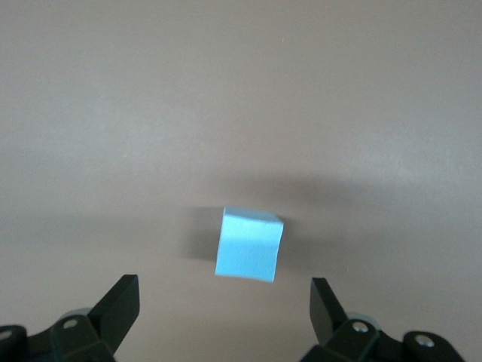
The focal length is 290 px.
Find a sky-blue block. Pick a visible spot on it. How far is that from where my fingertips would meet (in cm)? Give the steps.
Where the fingertips would meet: pixel (225, 294), depth ≈ 16.4 cm
Sky-blue block: pixel (249, 243), depth ≈ 28.1 cm
Forward = object depth − fingertip depth = 28.1 − 16.4 = 11.7 cm
Right of the fingertips ≈ 1.6 cm
Down from the fingertips ≈ -0.5 cm
Distance = √(forward² + right² + down²) = √(11.7² + 1.6² + (-0.5)²) = 11.8 cm
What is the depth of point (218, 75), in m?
0.328
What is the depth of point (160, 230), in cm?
33.4
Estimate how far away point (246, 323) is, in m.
0.345
